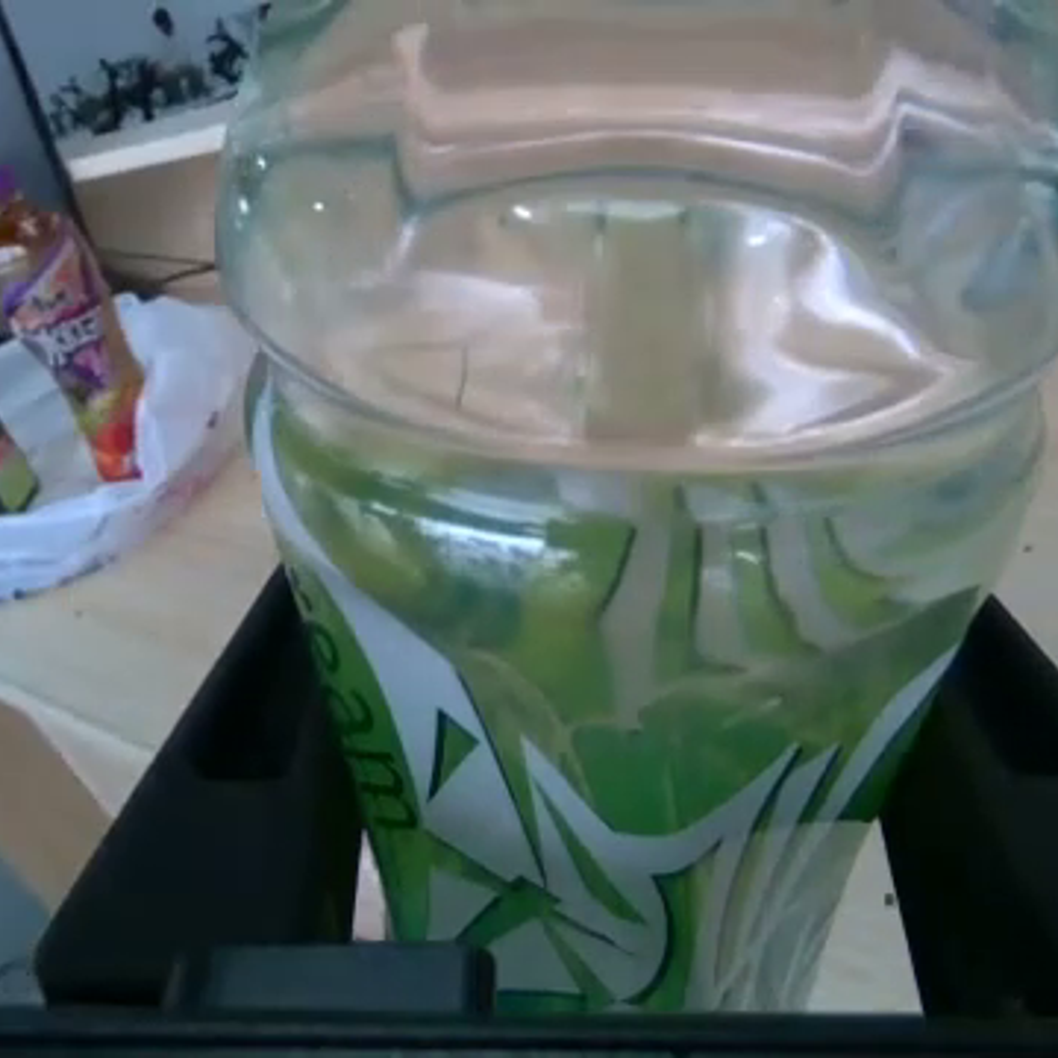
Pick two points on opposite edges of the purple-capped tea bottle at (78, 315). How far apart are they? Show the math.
Real span ~ 5.8 cm
Opposite edges: (28, 348), (109, 295)
Span in pixels = sqrt((109 - 28)**2 + (348 - 295)**2) = 97 px
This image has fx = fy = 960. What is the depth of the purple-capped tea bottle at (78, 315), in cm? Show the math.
Distance = focal length * real span / span in pixels = 960 * 5.8 / 97 = 57.4 cm
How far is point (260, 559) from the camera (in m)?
0.519
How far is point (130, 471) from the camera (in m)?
0.622
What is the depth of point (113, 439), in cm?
61.3
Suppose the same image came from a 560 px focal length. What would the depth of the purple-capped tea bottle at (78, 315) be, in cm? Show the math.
Distance = focal length * real span / span in pixels = 560 * 5.8 / 97 = 33.5 cm
